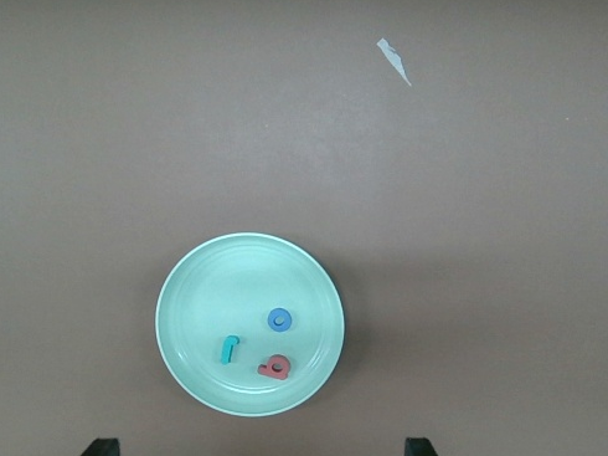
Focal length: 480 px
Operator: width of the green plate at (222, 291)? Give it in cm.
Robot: Roughly 19.7 centimetres.
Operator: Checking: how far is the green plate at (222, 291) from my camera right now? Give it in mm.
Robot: Around 517 millimetres.
